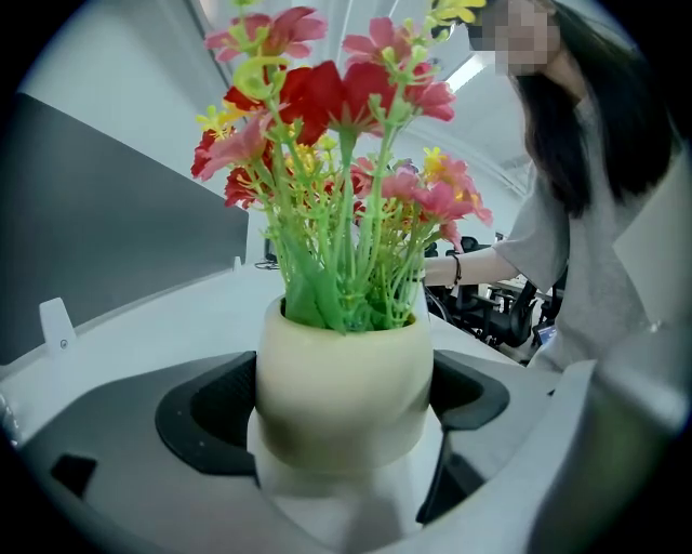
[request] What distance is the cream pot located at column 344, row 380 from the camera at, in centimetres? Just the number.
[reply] 5.2
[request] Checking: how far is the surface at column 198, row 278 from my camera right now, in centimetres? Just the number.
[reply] 36.5
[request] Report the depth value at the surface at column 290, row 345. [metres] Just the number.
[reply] 0.058
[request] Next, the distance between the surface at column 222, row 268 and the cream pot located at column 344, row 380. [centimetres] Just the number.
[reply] 62.7
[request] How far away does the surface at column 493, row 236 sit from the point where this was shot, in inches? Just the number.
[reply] 98.1
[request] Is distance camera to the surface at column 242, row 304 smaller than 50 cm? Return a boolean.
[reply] true
